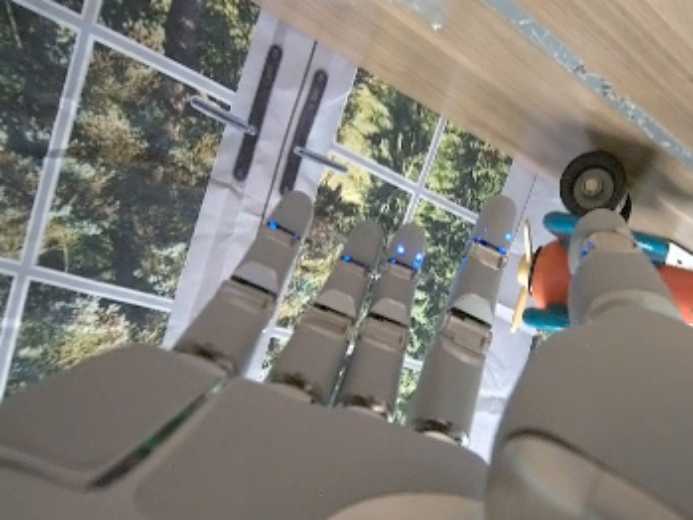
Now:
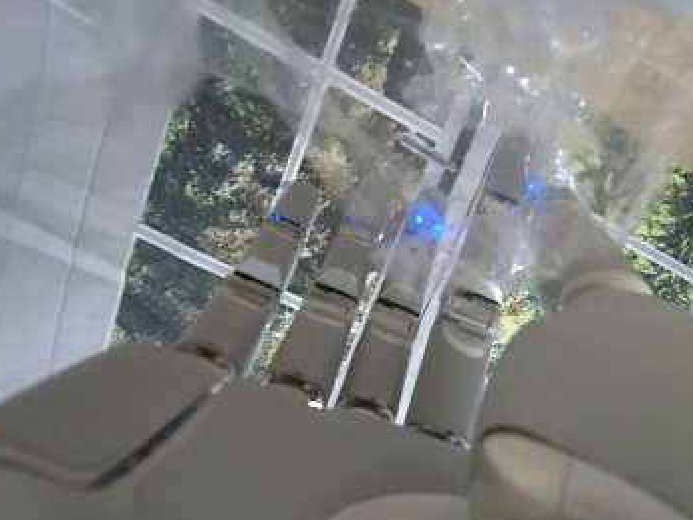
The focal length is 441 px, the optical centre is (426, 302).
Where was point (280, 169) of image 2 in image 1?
[44, 136]
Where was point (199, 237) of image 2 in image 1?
out of view
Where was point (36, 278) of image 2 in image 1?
out of view
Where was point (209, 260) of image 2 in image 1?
out of view
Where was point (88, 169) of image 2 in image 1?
out of view
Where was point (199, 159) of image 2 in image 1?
out of view
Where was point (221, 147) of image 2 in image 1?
out of view
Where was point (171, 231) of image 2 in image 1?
out of view
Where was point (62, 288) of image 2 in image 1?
out of view
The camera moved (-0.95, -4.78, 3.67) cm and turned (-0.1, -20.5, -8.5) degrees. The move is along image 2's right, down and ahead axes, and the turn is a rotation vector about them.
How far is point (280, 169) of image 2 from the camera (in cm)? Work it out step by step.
Same point in image 1: (44, 136)
Lens distortion: small, but non-square pixels can throw off triangulation
Estimated depth ≈ 41.9 cm
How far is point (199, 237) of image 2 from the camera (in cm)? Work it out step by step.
Same point in image 1: out of view, so can't triangulate
Estimated depth ≈ 43.3 cm
